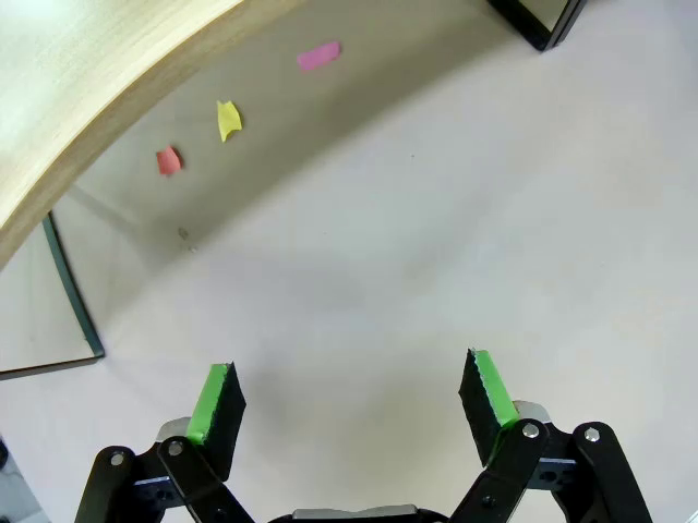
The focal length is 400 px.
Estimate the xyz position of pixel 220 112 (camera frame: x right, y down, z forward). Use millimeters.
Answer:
(-91, -108, 253)

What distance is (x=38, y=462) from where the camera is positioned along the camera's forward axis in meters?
0.253

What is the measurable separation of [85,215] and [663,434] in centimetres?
46.8

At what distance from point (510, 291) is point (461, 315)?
34 millimetres

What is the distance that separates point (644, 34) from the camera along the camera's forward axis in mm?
222

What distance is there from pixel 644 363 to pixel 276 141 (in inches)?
11.40

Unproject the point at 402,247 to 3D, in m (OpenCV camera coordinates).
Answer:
(0.031, -0.011, 0.233)

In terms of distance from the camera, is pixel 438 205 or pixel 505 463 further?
pixel 438 205

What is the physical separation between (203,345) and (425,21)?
0.890 ft

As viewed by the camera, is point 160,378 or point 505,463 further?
point 160,378

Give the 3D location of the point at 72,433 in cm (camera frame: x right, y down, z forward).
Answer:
(-23.0, 13.7, 25.0)

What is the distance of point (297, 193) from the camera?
24.2 centimetres

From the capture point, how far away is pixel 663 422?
205 mm

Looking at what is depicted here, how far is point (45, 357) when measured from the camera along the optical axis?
25.6cm

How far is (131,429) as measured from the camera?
244 mm

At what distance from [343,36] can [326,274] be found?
6.60 inches

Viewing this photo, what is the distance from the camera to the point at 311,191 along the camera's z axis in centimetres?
24.1

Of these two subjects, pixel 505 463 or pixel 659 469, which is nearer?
pixel 505 463

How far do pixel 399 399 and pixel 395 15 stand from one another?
0.261 m

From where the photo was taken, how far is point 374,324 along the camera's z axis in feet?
0.761

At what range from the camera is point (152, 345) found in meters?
0.246
